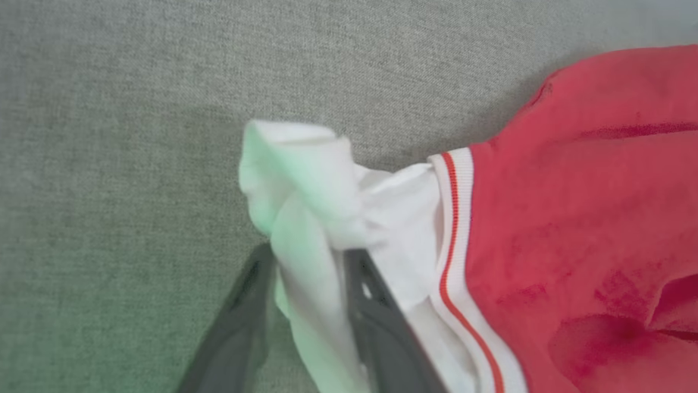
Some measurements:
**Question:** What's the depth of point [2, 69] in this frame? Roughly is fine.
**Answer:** roughly 11 cm

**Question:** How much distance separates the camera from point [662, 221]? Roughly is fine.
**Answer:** roughly 18 cm

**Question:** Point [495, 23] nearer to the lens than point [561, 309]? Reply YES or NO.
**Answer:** NO

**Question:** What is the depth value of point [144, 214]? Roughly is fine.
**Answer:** roughly 12 cm

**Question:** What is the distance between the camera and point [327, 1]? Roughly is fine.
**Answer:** roughly 17 cm

